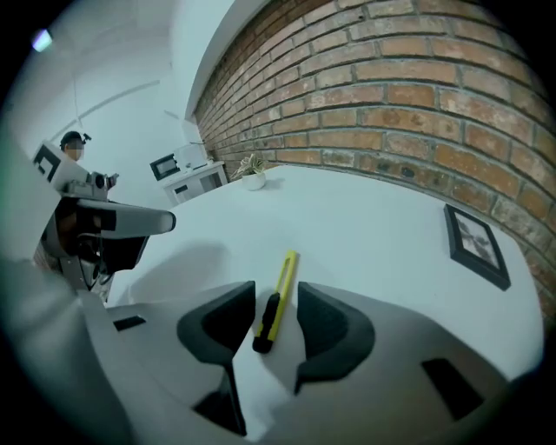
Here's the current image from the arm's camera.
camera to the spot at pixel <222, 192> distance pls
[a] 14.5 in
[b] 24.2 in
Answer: a
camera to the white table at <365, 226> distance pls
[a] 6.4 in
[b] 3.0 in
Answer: a
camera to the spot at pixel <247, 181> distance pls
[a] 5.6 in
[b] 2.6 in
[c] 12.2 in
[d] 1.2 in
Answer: c
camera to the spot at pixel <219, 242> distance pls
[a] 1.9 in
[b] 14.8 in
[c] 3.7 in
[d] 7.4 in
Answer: d
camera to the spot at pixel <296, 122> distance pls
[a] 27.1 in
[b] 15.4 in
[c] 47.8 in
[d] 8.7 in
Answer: b
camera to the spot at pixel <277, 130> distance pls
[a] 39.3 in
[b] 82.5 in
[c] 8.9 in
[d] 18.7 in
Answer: d
